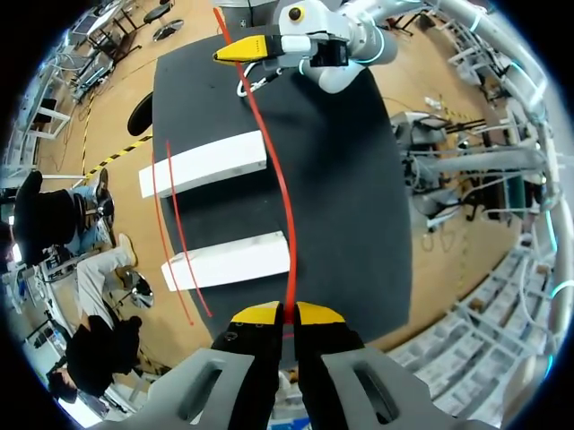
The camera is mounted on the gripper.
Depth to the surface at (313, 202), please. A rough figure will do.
Looks like 47 centimetres.
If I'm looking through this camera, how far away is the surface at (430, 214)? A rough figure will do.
Close to 100 centimetres.
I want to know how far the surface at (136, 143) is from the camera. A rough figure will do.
Roughly 104 centimetres.
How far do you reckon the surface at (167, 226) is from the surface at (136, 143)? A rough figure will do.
It's about 125 centimetres.
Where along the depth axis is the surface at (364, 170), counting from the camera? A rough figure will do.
I'd say 48 centimetres.
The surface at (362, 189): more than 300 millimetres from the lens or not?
yes
